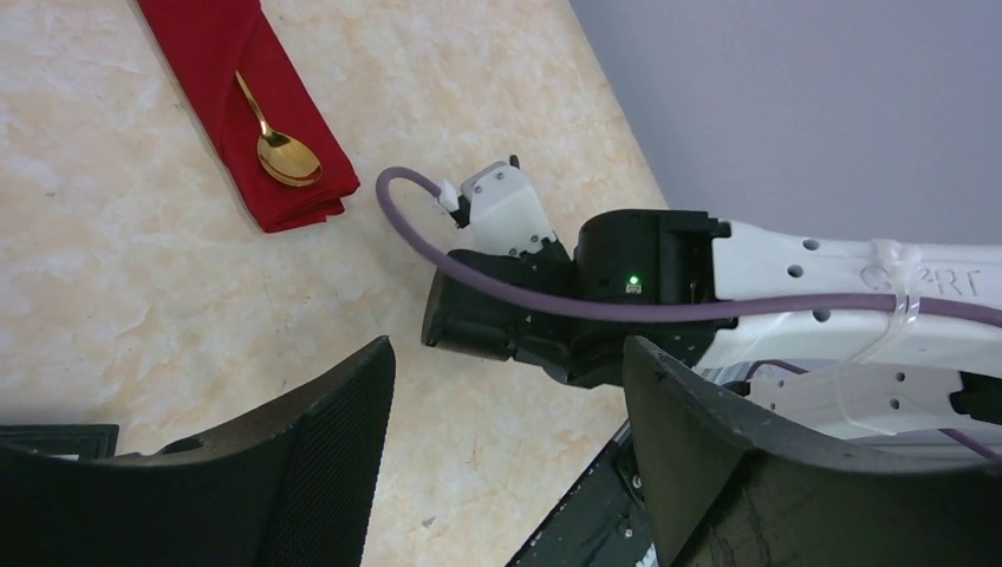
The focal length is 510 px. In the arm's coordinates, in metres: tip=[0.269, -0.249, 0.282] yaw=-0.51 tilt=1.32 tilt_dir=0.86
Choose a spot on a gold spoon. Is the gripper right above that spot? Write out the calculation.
Gold spoon: pixel (286, 158)
Spot straight below the gripper: (268, 427)
Gap right in the picture ≈ -0.027 m (as if seen from straight overhead; perspective puts the point's pixel right of the landing spot)
Gap up in the picture ≈ 0.187 m
Picture right, in the arm's axes = (cos(yaw), sin(yaw)) = (cos(-0.51), sin(-0.51)) = (0.873, -0.488)
Picture up, in the arm's axes = (-sin(yaw), cos(yaw)) = (0.488, 0.873)
Move = gap right · picture right + gap up · picture up = -0.027 · (0.873, -0.488) + 0.187 · (0.488, 0.873) = (0.068, 0.176) m
Goal = tip + move = (0.269, -0.249) + (0.068, 0.176) = (0.337, -0.073) m
Distance to move = √(0.068² + 0.176²) = 0.189 m
Lined up (within 0.02 m)? 0.189 ≥ 0.02, so no
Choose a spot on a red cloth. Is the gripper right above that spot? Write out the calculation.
Red cloth: pixel (218, 40)
Spot straight below the gripper: (268, 427)
Gap right in the picture ≈ -0.087 m
Gap up in the picture ≈ 0.269 m
Picture right, in the arm's axes = (cos(yaw), sin(yaw)) = (cos(-0.51), sin(-0.51)) = (0.873, -0.488)
Picture up, in the arm's axes = (-sin(yaw), cos(yaw)) = (0.488, 0.873)
Move = gap right · picture right + gap up · picture up = -0.087 · (0.873, -0.488) + 0.269 · (0.488, 0.873) = (0.055, 0.277) m
Goal = tip + move = (0.269, -0.249) + (0.055, 0.277) = (0.324, 0.028) m
Distance to move = √(0.055² + 0.277²) = 0.282 m
Lined up (within 0.02 m)? 0.282 ≥ 0.02, so no
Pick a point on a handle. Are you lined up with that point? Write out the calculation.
Handle: pixel (266, 129)
Spot straight below the gripper: (268, 427)
Gap right in the picture ≈ -0.043 m
Gap up in the picture ≈ 0.213 m
Picture right, in the arm's axes = (cos(yaw), sin(yaw)) = (cos(-0.51), sin(-0.51)) = (0.873, -0.488)
Picture up, in the arm's axes = (-sin(yaw), cos(yaw)) = (0.488, 0.873)
Move = gap right · picture right + gap up · picture up = -0.043 · (0.873, -0.488) + 0.213 · (0.488, 0.873) = (0.066, 0.207) m
Goal = tip + move = (0.269, -0.249) + (0.066, 0.207) = (0.335, -0.042) m
Distance to move = √(0.066² + 0.207²) = 0.217 m
Lined up (within 0.02 m)? 0.217 ≥ 0.02, so no
